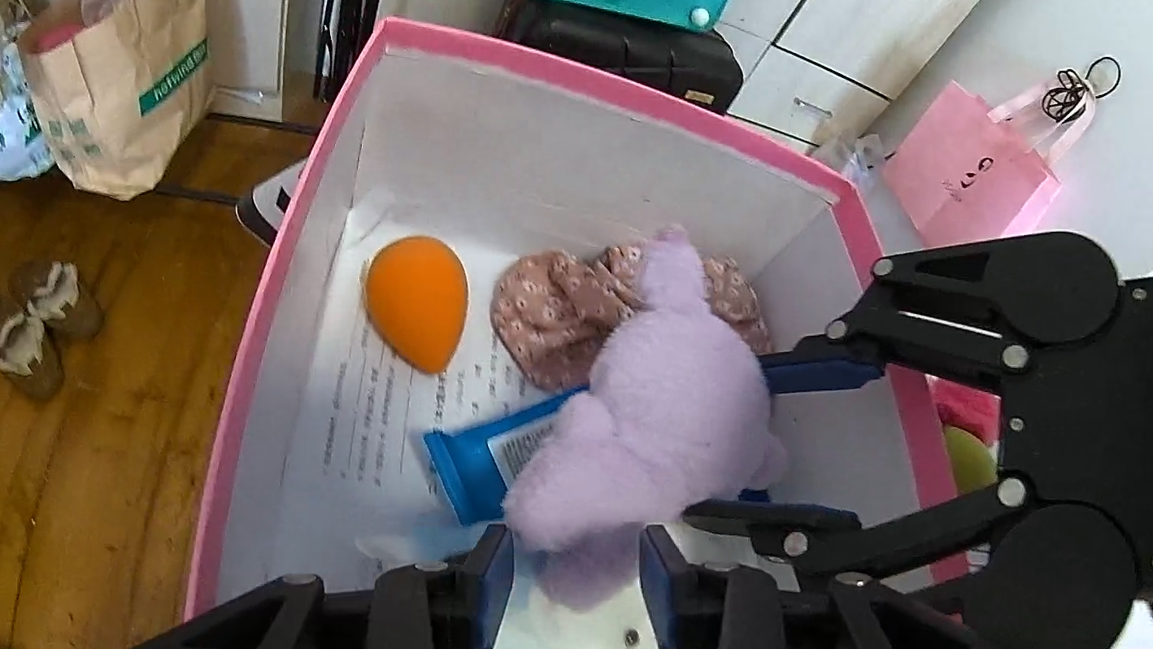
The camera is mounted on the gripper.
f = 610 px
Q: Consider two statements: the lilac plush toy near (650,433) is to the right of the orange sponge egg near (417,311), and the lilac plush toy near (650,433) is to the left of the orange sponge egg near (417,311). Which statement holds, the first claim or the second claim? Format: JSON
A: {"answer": "the first claim"}
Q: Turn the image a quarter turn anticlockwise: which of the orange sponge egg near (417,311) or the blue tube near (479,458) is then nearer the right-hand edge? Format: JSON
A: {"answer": "the blue tube"}
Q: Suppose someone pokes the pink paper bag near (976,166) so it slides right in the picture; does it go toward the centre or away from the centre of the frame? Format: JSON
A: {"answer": "away from the centre"}
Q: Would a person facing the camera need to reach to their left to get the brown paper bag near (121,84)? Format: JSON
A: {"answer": "no"}
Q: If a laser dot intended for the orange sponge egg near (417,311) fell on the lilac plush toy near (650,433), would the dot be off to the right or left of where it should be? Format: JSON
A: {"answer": "right"}
